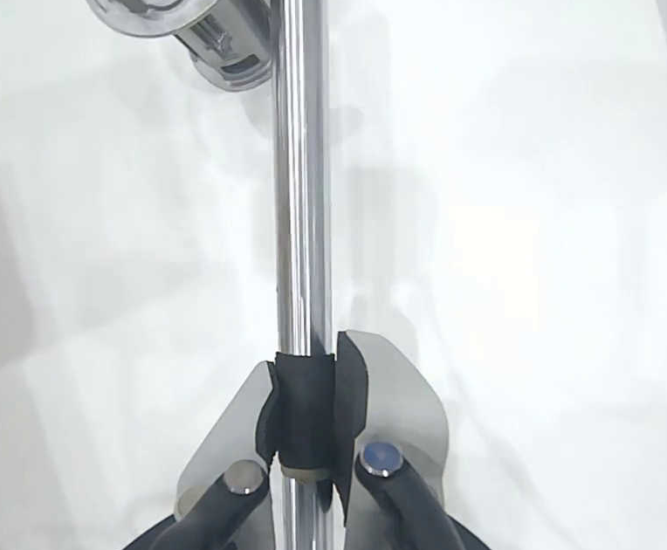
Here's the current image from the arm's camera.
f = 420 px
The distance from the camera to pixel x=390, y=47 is 0.174 meters.
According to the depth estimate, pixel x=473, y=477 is 0.160 meters from the camera.
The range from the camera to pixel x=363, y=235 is 0.176 meters.
